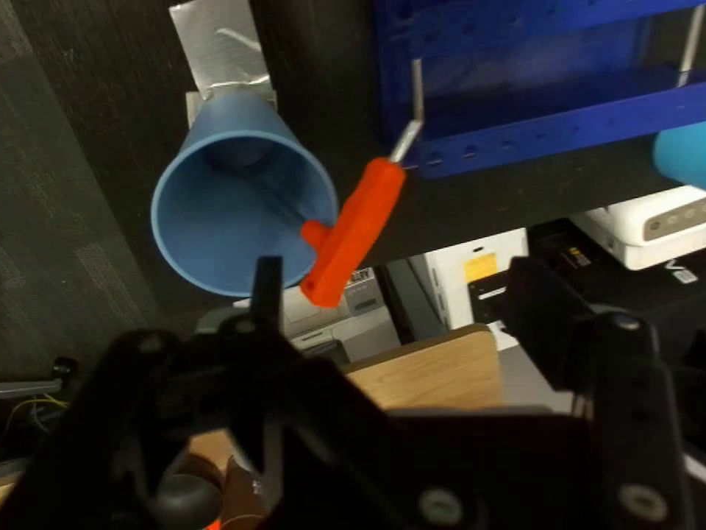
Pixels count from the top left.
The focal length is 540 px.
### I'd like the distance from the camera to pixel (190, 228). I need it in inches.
11.1 inches.

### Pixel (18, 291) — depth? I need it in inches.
53.9 inches.

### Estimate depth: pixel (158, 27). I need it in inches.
12.5 inches.

